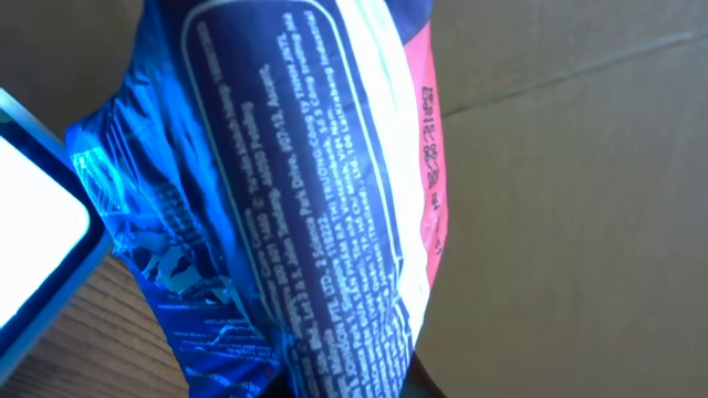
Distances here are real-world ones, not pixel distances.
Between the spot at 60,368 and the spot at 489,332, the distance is 35.3 cm.
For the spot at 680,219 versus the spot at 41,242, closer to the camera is the spot at 41,242.
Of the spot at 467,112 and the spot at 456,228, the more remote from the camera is the spot at 456,228.
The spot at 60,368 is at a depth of 18.9 cm.
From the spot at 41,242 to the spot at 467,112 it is 20.6 cm.
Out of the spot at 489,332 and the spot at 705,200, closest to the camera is the spot at 705,200.
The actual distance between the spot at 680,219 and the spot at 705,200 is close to 2.0 cm.
